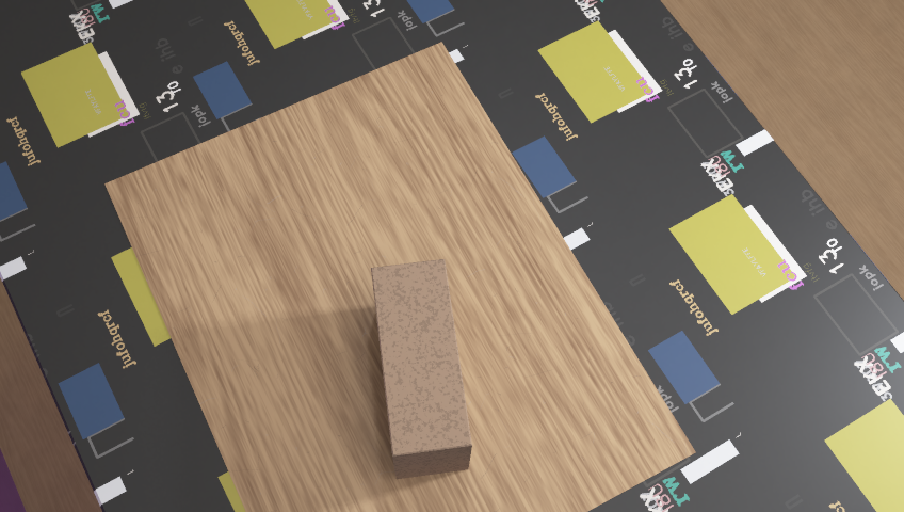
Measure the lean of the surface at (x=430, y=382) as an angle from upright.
around 90°

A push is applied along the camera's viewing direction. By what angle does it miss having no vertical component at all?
around 66°

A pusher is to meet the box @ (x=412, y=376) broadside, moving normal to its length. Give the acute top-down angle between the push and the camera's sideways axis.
around 10°

